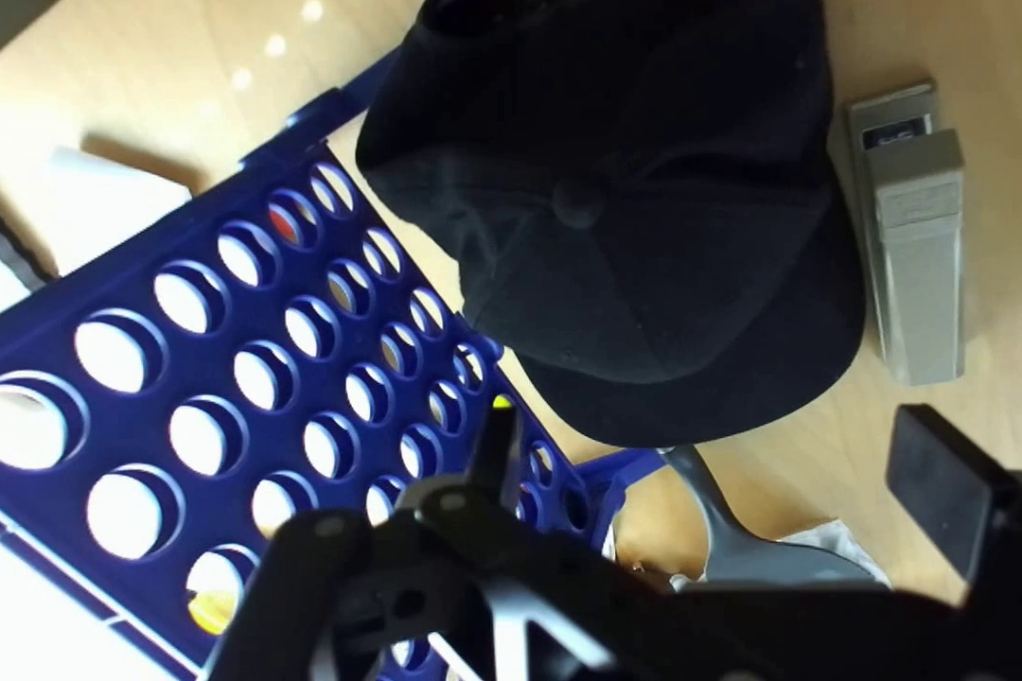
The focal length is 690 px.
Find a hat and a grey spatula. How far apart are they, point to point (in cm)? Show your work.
Hat: pixel (648, 237), depth ~ 22.8 cm
Grey spatula: pixel (762, 549), depth ~ 41.8 cm
Gap in the image plane ~ 18.1 cm
Depth gap = 41.8 - 22.8 = 19.0 cm
Distance = sqrt(gap in the image plane**2 + depth gap**2) = sqrt(18.1**2 + 19.0**2) = 26.2 cm
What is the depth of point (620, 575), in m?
0.09
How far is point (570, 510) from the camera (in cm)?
38.1
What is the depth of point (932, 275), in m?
0.29
